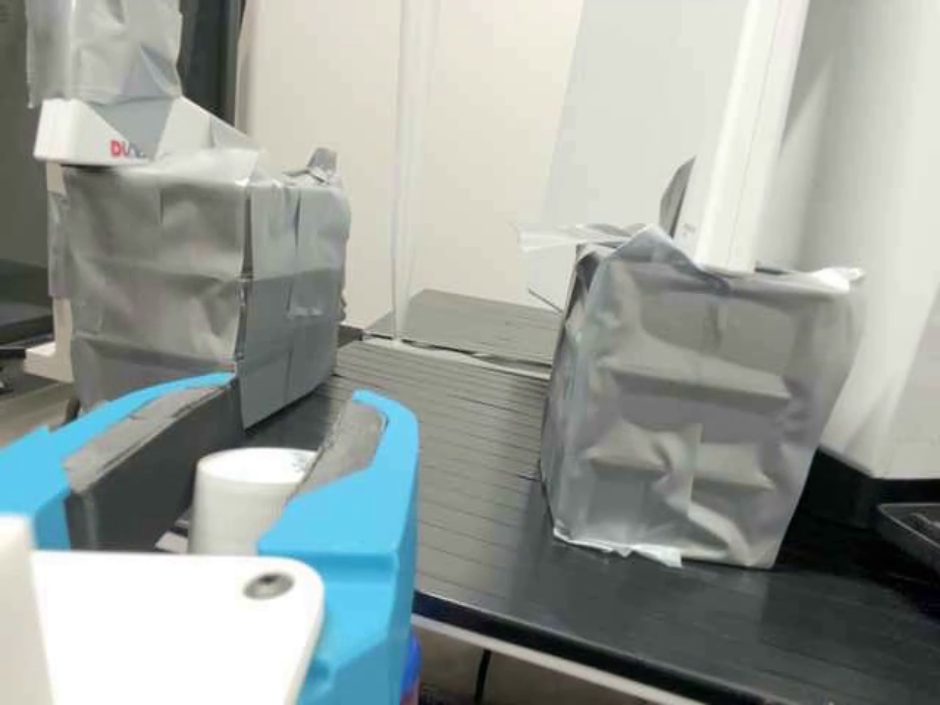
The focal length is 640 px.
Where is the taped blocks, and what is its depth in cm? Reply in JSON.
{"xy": [692, 410], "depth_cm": 23.6}
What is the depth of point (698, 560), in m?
0.250
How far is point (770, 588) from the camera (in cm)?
23.9
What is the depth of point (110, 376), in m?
0.291
